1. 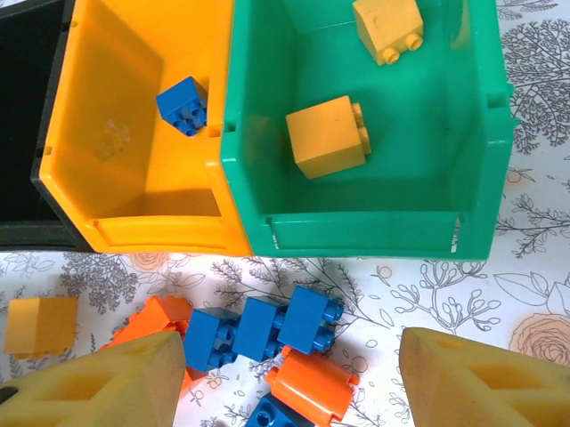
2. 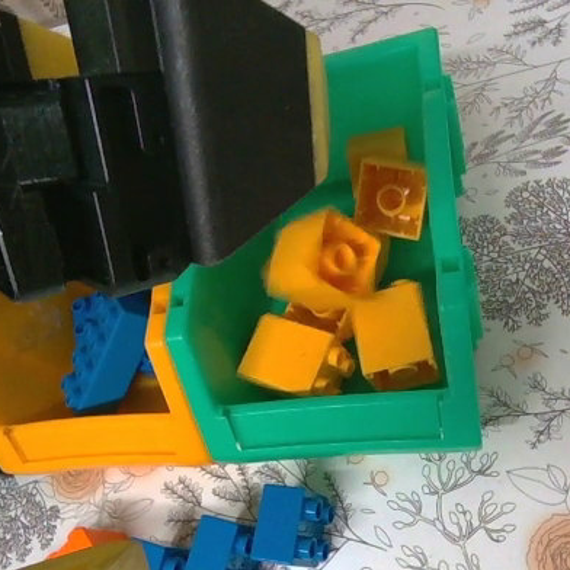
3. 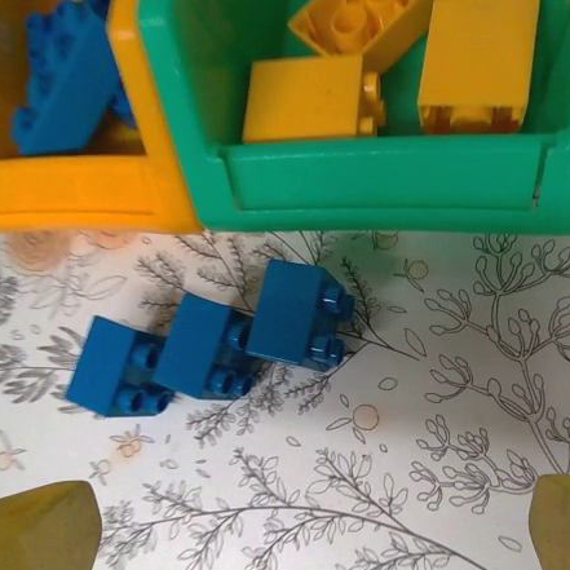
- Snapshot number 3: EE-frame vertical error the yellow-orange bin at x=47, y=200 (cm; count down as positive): -3
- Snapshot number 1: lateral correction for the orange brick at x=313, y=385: right
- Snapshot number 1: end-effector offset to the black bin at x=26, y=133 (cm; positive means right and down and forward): (-23, -1, +24)
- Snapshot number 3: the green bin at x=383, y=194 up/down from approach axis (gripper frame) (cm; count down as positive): -4
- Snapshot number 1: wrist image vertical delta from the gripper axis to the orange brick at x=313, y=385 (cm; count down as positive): +8
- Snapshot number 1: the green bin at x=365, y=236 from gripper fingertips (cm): 9
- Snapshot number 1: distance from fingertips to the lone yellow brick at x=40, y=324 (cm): 24
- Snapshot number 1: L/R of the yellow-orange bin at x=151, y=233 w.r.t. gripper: left
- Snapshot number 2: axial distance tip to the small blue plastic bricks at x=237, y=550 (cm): 11
